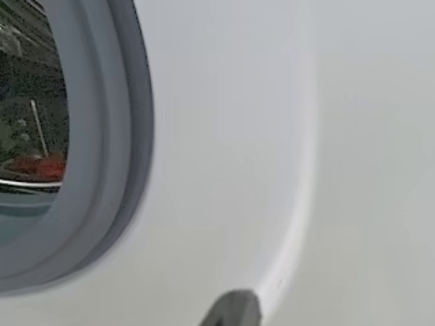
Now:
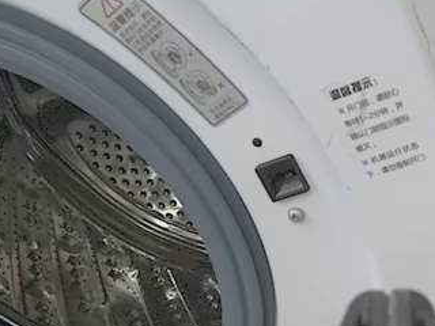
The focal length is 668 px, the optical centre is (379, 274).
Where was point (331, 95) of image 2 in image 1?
out of view
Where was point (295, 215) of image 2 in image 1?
out of view
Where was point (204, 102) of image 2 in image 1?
out of view
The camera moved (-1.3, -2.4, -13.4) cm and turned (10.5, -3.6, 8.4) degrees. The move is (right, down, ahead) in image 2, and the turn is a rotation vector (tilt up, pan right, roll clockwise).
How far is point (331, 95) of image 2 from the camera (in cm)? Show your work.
In image 1: out of view, so can't triangulate
Depth by eye ≈ 29.7 cm
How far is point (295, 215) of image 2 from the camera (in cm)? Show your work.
In image 1: out of view, so can't triangulate
Depth by eye ≈ 35.9 cm
